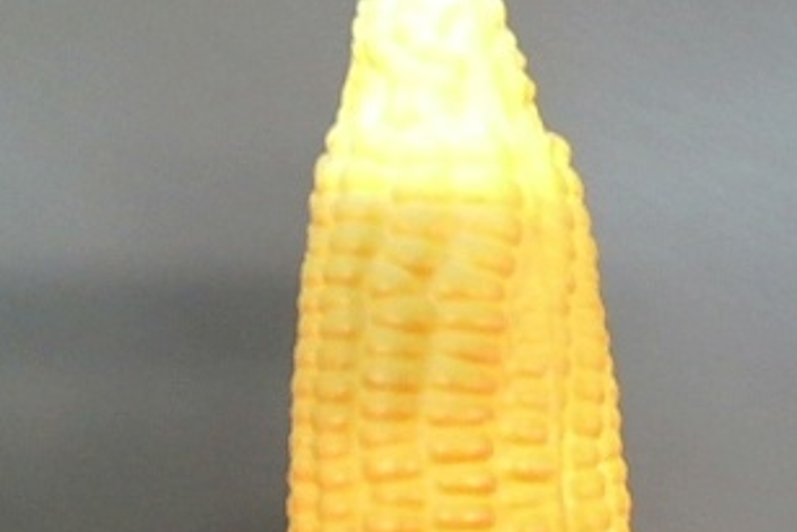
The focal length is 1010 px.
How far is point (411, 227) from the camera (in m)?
0.141
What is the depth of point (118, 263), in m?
0.339
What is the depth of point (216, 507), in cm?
35.1
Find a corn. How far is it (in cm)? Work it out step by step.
Location: (458, 489)
Endpoints: (292, 451), (619, 451)
Apparent size = 619 - 292 = 327 px
Physical size: about 4.9 cm
Depth = focal length * physical size / apparent size = 1010 * 4.9 / 327 = 15.1 cm
